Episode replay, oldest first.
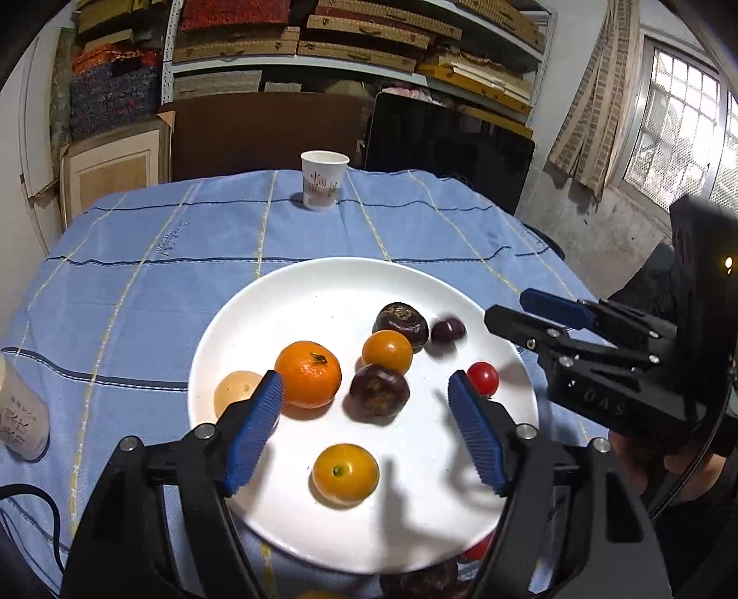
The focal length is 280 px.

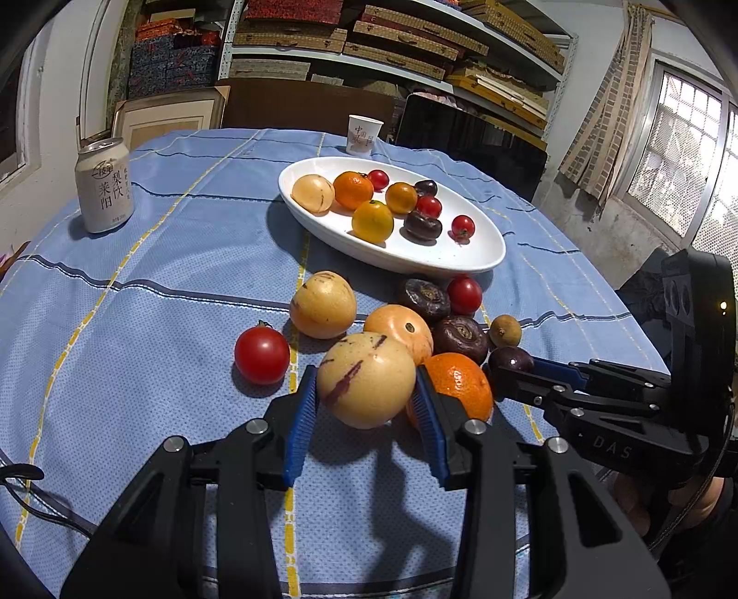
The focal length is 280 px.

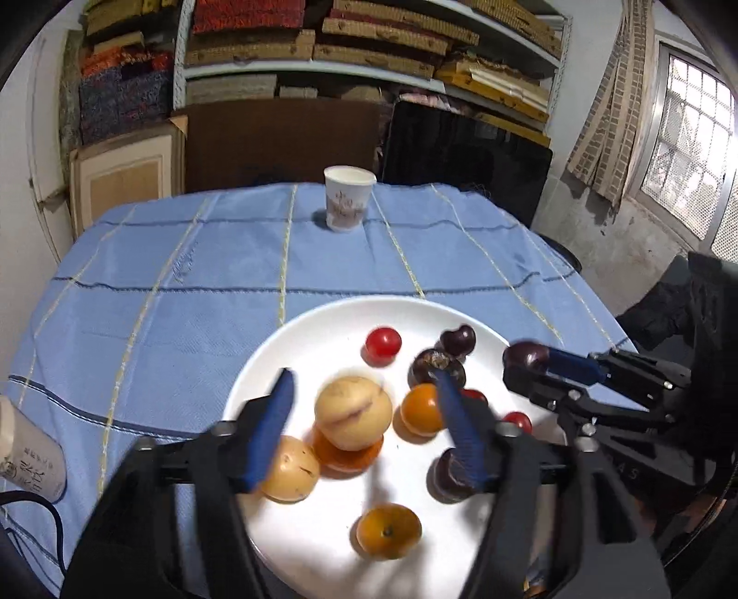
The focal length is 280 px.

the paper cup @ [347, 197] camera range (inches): 14.4
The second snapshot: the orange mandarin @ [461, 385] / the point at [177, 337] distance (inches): 6.4
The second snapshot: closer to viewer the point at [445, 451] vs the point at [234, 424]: point at [445, 451]
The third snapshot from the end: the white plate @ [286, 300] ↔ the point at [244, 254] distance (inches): 4.8
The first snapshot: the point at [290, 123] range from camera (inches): 39.3
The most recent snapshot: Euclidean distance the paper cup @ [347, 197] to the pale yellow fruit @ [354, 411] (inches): 11.9
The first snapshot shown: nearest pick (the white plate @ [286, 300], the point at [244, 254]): white plate @ [286, 300]
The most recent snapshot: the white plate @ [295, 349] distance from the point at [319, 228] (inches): 9.7
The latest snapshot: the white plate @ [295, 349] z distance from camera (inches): 8.3
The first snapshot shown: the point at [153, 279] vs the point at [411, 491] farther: point at [153, 279]
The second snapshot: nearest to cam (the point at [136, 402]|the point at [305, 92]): point at [136, 402]
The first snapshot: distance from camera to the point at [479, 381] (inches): 8.0
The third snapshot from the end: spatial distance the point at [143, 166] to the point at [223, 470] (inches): 51.7
